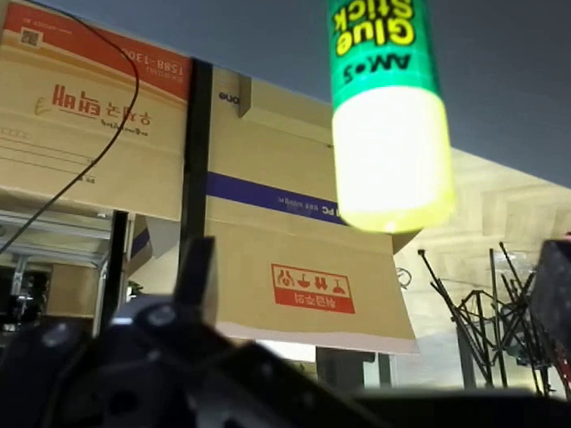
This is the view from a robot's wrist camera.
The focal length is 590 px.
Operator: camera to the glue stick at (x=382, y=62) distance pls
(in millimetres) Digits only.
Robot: 156
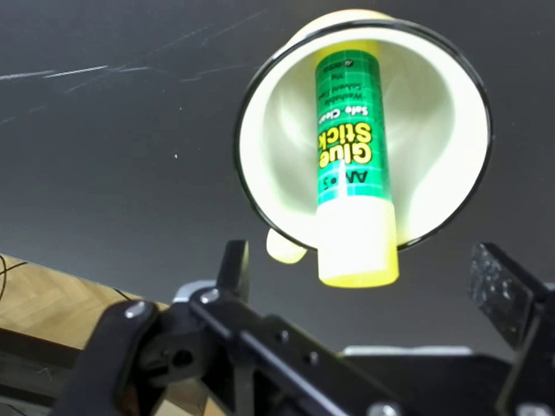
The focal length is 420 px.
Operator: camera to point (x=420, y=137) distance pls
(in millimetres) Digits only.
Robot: 207
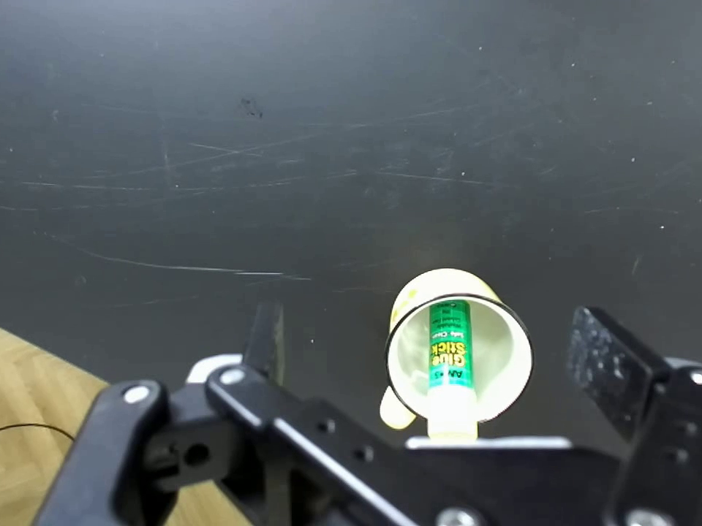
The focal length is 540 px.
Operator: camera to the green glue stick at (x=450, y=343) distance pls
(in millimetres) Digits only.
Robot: 364
